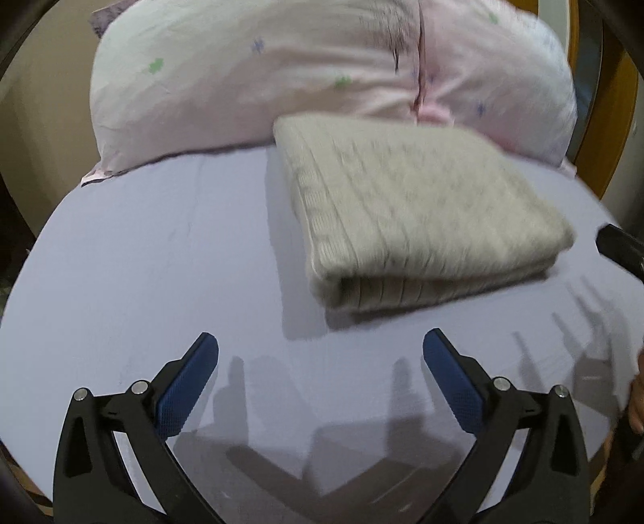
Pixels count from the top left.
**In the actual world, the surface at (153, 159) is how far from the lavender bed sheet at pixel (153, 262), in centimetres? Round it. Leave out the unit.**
21

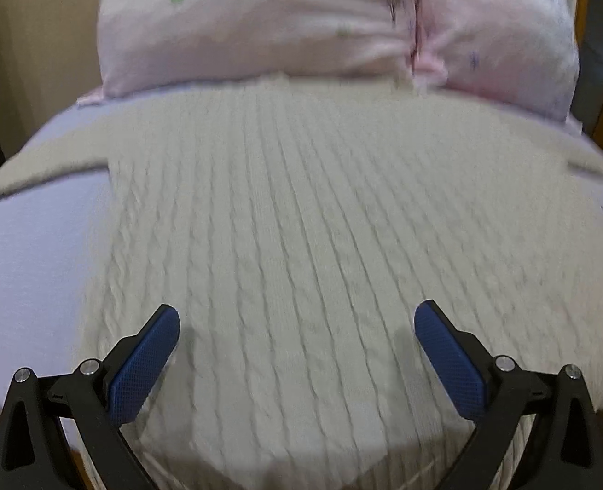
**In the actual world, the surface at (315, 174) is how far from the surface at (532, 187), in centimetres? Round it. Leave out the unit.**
21

